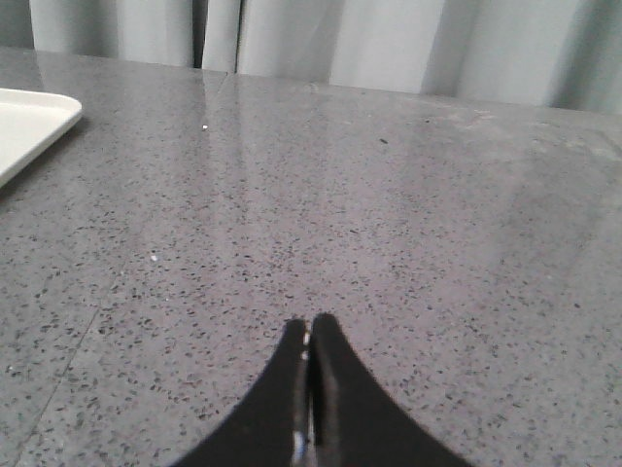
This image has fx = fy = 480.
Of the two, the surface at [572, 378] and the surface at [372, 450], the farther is the surface at [572, 378].
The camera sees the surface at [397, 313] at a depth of 234 millimeters.
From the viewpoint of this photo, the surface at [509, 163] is 431 millimeters away.
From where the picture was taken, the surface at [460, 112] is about 559 millimeters away.
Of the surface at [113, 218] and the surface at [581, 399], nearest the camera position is the surface at [581, 399].
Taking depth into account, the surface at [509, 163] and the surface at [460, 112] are 149 millimeters apart.
